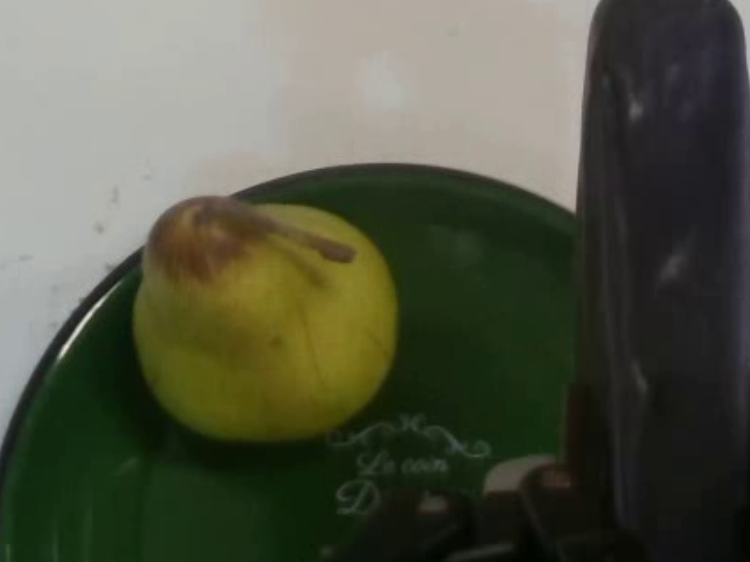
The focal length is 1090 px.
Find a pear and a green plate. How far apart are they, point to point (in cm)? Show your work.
Pear: at (267, 318), depth ~ 30.4 cm
Green plate: at (87, 544), depth ~ 33.1 cm
Difference in the image plane ~ 9.1 cm
Depth difference = 33.1 - 30.4 = 2.7 cm
Total distance = sqrt(difference in the image plane**2 + depth difference**2) = sqrt(9.1**2 + 2.7**2) = 9.5 cm
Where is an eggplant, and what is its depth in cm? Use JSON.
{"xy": [667, 254], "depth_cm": 16.8}
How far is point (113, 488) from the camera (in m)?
0.34
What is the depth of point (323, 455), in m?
0.36
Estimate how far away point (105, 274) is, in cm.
38.8
